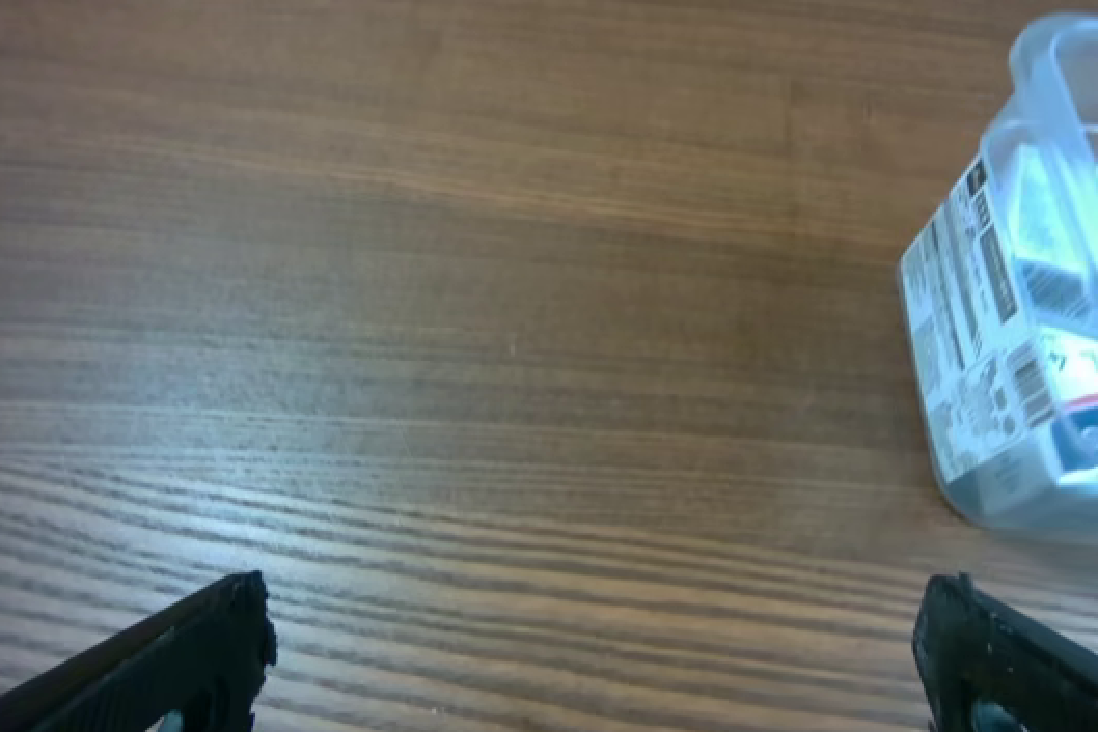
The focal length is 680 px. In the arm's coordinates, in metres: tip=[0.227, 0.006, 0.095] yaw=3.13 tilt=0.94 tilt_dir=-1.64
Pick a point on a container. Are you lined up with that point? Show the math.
Container: pixel (1082, 258)
Spot straight below the gripper: (562, 663)
Error right in the image ≈ 0.112 m
Error up in the image ≈ 0.080 m
Image right, in the arm's axes = (cos(yaw), sin(yaw)) = (cos(3.13), sin(3.13)) = (-1.000, 0.012)
Image up, in the arm's axes = (-sin(yaw), cos(yaw)) = (-0.012, -1.000)
Move = error right × image right + error up × image up = 0.112 × (-1.000, 0.012) + 0.080 × (-0.012, -1.000) = (-0.113, -0.079) m
Goal = tip + move = (0.227, 0.006) + (-0.113, -0.079) = (0.114, -0.073) m
Distance to move = √((-0.113)² + (-0.079)²) = 0.138 m
Lined up (within 0.02 m)? 0.138 ≥ 0.02, so no
